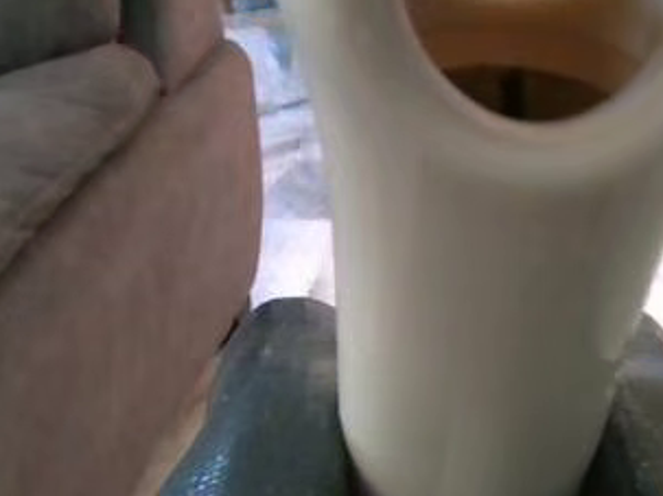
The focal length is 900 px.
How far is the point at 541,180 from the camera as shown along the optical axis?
6.7 centimetres

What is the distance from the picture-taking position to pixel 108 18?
96.2 cm

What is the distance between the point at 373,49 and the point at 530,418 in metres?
0.03

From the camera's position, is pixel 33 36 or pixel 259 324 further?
pixel 33 36

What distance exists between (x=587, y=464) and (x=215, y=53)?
1.11 metres

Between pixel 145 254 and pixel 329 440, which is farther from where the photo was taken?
pixel 145 254

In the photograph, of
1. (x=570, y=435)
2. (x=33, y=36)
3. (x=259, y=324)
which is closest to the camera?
(x=570, y=435)

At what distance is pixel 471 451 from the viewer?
6.4 cm

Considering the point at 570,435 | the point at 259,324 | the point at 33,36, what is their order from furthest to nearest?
the point at 33,36 → the point at 259,324 → the point at 570,435

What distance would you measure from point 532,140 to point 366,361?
0.069 ft

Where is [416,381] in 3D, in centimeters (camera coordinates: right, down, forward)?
(0.6, 0.9, 6.2)

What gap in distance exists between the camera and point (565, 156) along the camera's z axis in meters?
0.07

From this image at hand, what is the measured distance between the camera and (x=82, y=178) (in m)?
0.84

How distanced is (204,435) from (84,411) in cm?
81.8

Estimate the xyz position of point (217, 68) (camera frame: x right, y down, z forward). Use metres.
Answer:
(-0.138, -0.220, 1.118)

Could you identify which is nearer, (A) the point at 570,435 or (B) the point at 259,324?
(A) the point at 570,435

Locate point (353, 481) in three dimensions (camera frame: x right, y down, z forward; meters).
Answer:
(0.002, 0.019, 0.071)

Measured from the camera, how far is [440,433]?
6.3 centimetres

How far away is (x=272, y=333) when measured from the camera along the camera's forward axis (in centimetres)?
8.5

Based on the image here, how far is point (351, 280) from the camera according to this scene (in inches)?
2.46

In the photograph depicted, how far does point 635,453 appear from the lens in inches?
2.64
